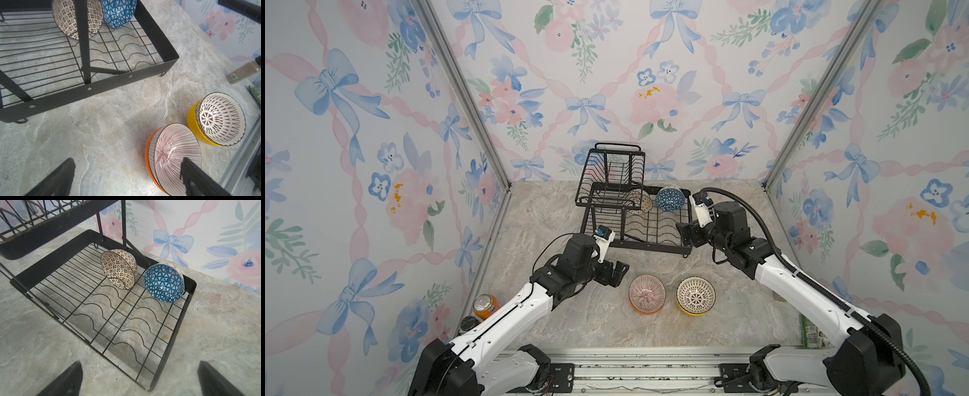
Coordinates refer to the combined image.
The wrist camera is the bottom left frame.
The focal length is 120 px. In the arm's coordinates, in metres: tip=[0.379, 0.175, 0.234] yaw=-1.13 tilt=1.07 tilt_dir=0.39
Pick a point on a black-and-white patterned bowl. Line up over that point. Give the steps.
Black-and-white patterned bowl: at (118, 269)
Going straight down, the gripper lands at: (130, 380)
Error right in the image ≈ -0.048 m
Error up in the image ≈ 0.282 m
Image right, in the arm's axes = (cos(yaw), sin(yaw)) = (cos(-1.13), sin(-1.13)) = (0.427, -0.904)
Image up, in the arm's axes = (-sin(yaw), cos(yaw)) = (0.904, 0.427)
Move = error right × image right + error up × image up = -0.048 × (0.427, -0.904) + 0.282 × (0.904, 0.427) = (0.234, 0.164) m
Target = tip + move = (0.379, 0.175) + (0.234, 0.164) = (0.613, 0.339) m
Distance to move = √(0.234² + 0.164²) = 0.286 m
Already lined up (within 0.02 m)? 0.286 ≥ 0.02, so no
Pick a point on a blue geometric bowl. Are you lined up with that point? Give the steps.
Blue geometric bowl: at (164, 282)
Going straight down, the gripper lands at: (130, 380)
Error right in the image ≈ 0.081 m
Error up in the image ≈ 0.209 m
Image right, in the arm's axes = (cos(yaw), sin(yaw)) = (cos(-1.13), sin(-1.13)) = (0.427, -0.904)
Image up, in the arm's axes = (-sin(yaw), cos(yaw)) = (0.904, 0.427)
Move = error right × image right + error up × image up = 0.081 × (0.427, -0.904) + 0.209 × (0.904, 0.427) = (0.224, 0.016) m
Target = tip + move = (0.379, 0.175) + (0.224, 0.016) = (0.603, 0.191) m
Distance to move = √(0.224² + 0.016²) = 0.225 m
Lined up (within 0.02 m)? 0.225 ≥ 0.02, so no
